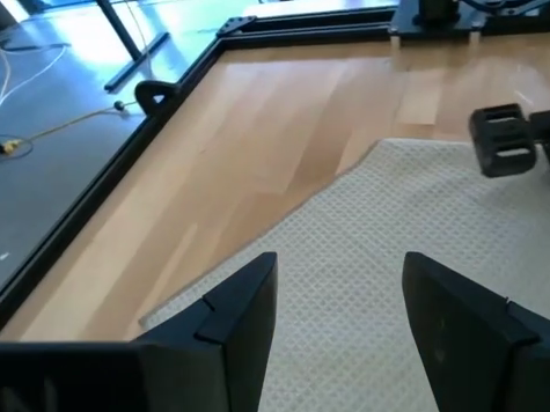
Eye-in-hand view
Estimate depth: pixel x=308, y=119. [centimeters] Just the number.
48.4

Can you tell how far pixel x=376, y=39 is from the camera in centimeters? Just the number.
56.3

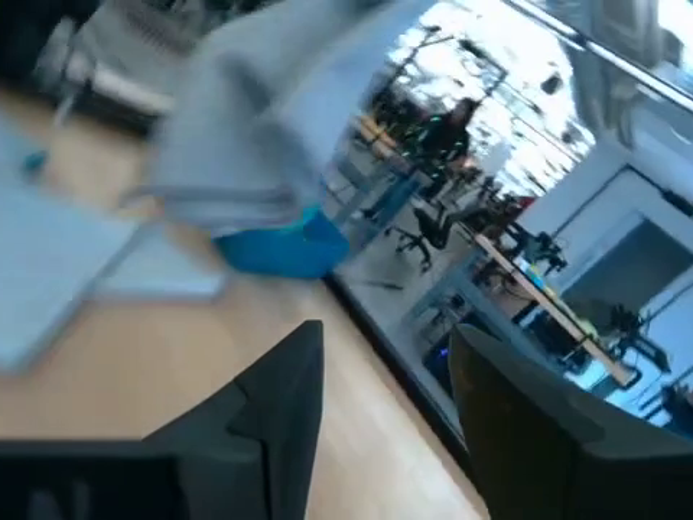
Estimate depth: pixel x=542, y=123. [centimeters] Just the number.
354.1

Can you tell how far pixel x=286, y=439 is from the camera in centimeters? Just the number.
6.4

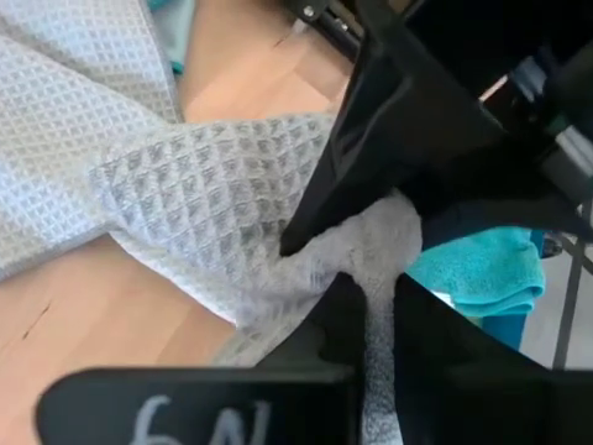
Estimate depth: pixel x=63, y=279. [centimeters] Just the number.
26.7

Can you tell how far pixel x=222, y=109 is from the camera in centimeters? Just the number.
33.9

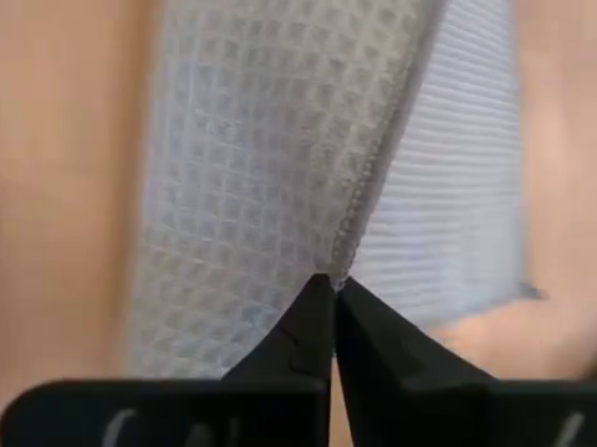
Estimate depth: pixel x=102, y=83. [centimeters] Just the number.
14.5

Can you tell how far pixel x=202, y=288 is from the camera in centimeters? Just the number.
14.4

